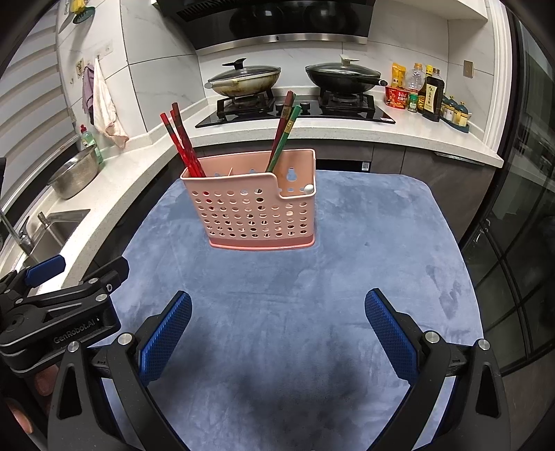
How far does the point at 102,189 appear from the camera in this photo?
0.491 meters

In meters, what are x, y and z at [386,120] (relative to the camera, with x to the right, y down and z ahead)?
(0.382, -0.399, 0.618)

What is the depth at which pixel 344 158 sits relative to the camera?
0.668 m

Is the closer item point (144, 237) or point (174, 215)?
point (144, 237)

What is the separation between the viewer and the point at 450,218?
762mm

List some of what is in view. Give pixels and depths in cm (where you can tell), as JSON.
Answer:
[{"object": "pink perforated utensil holder", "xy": [256, 212], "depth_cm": 29.7}, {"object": "blue-grey table mat", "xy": [347, 260], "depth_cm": 32.6}, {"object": "glass door", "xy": [520, 243]}, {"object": "green chopstick", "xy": [286, 132], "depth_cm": 24.5}]

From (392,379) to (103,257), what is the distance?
61.0cm

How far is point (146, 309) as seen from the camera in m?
0.292

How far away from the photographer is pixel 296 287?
0.305 metres

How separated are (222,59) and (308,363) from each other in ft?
4.361

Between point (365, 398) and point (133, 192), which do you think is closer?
point (365, 398)

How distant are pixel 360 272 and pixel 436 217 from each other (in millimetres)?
239

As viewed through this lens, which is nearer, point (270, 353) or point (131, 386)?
point (131, 386)

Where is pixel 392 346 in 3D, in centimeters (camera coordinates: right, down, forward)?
(4.8, 4.7, 7.2)

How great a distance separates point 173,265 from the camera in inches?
13.79

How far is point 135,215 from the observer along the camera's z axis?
499 millimetres

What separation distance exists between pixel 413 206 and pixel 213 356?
18.22 inches

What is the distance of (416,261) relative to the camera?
0.307 meters
